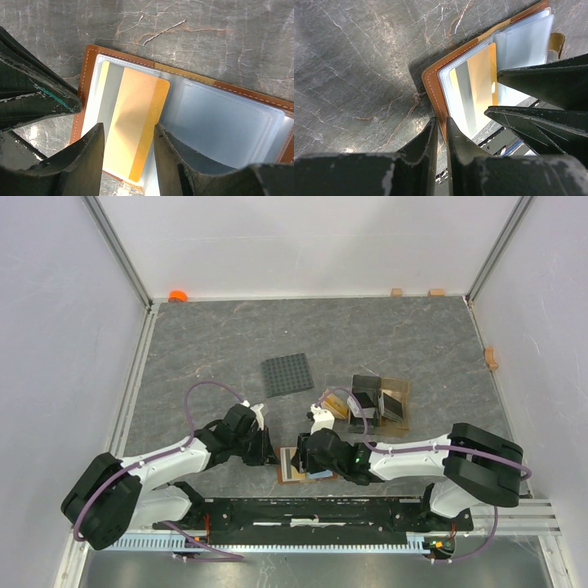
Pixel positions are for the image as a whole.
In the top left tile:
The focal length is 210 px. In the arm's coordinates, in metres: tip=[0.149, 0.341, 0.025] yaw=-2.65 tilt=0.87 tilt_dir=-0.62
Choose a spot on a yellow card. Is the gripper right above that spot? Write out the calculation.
Yellow card: pixel (136, 117)
Spot straight below the gripper: (134, 124)
Gap right in the picture ≈ 0.001 m
Gap up in the picture ≈ 0.005 m
Picture right, in the arm's axes = (cos(yaw), sin(yaw)) = (cos(-2.65), sin(-2.65)) = (-0.882, -0.472)
Picture up, in the arm's axes = (-sin(yaw), cos(yaw)) = (0.472, -0.882)
Move = gap right · picture right + gap up · picture up = 0.001 · (-0.882, -0.472) + 0.005 · (0.472, -0.882) = (0.001, -0.005) m
Goal = tip + move = (0.149, 0.341) + (0.001, -0.005) = (0.150, 0.336) m
Length of the move = √(0.001² + (-0.005)²) = 0.005 m
Lined up (within 0.02 m)? 0.005 < 0.02, so yes
